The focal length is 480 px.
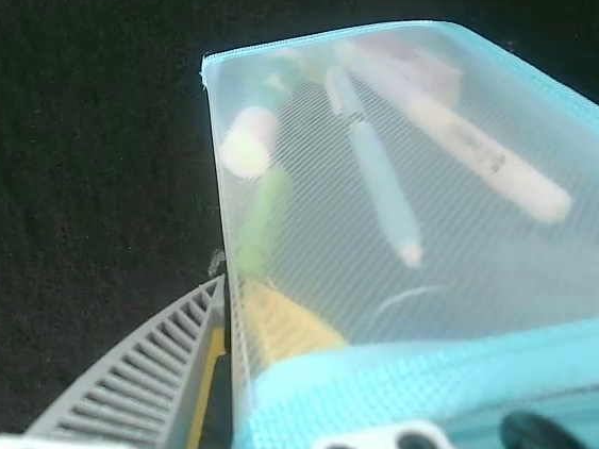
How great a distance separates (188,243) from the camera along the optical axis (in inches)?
10.10

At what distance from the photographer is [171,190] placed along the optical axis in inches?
9.93

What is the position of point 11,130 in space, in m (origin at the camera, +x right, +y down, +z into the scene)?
(-0.149, -0.049, 0.245)

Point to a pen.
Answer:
[378, 180]

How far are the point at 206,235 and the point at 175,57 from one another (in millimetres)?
92

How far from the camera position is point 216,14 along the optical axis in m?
0.241

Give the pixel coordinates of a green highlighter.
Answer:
(259, 201)

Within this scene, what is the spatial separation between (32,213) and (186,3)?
135 mm

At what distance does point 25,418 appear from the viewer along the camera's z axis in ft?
0.884

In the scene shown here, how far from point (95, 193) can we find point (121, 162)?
0.022m

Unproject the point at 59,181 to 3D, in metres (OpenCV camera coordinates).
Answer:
(-0.126, -0.023, 0.250)

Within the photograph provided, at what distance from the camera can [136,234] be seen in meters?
0.255

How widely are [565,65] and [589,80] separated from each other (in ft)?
0.049

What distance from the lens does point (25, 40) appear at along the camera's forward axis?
0.784 feet

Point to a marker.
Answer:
[480, 159]

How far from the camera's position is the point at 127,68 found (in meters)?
0.243

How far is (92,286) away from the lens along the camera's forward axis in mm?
258
